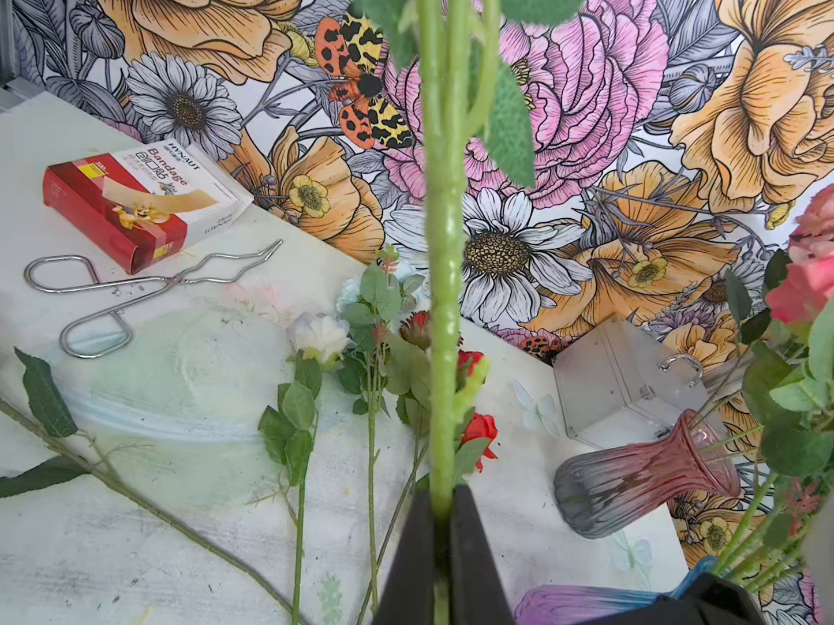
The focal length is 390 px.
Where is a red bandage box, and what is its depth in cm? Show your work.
Position in the image: (148, 198)
Edge pixels: (98, 246), (180, 147)
Size in the image = √((180 - 98)² + (246 - 147)²) = 129 px
Real size ≈ 13.9 cm
Depth = focal length × real size / size in the image = 390 × 13.9 / 129 = 42.0 cm
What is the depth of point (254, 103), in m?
0.465
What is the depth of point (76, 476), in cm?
28.8
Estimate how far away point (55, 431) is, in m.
0.293
